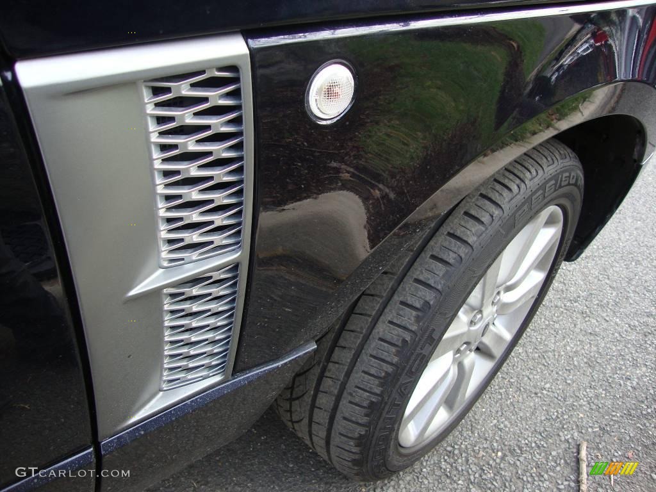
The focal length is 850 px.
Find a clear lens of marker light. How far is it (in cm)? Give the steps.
Position in the image: (330, 91)
Edge pixels: (319, 118), (342, 64)
Apparent span = √((342 − 319)² + (118 − 64)²) = 59 px
Real span ≈ 6.8 cm
Depth = focal length × real span / apparent span = 850 × 6.8 / 59 = 98.0 cm
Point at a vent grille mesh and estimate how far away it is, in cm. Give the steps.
Position in the image: (198, 163)
Edge pixels: (196, 72), (198, 259)
Apparent span = √((198 − 196)² + (259 − 72)²) = 187 px
Real span ≈ 20.8 cm
Depth = focal length × real span / apparent span = 850 × 20.8 / 187 = 94.5 cm
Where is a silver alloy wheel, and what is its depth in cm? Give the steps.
Position in the image: (482, 329)
Edge pixels: (407, 445), (560, 209)
Apparent span = √((560 − 407)² + (445 − 209)²) = 281 px
Real span ≈ 50.8 cm
Depth = focal length × real span / apparent span = 850 × 50.8 / 281 = 153.7 cm
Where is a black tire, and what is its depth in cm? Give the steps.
Position in the image: (419, 318)
Edge pixels: (315, 449), (562, 145)
Apparent span = √((562 − 315)² + (449 − 145)²) = 392 px
Real span ≈ 60.1 cm
Depth = focal length × real span / apparent span = 850 × 60.1 / 392 = 130.3 cm
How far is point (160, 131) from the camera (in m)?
0.91
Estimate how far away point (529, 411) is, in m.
1.72
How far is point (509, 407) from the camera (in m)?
1.73
